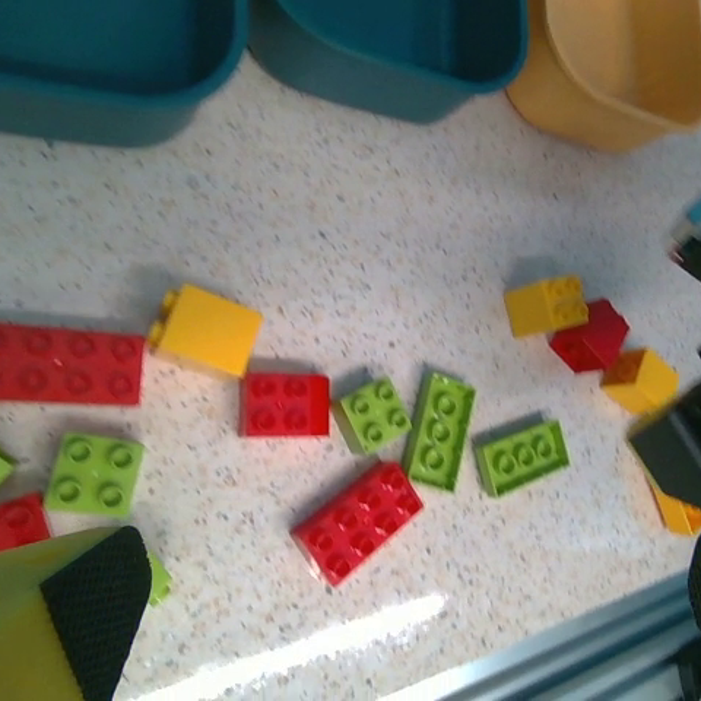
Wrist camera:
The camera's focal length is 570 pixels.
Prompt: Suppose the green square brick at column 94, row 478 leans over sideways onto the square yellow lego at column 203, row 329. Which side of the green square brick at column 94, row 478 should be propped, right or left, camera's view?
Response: right

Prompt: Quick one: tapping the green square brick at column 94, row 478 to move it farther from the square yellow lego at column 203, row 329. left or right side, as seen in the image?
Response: right

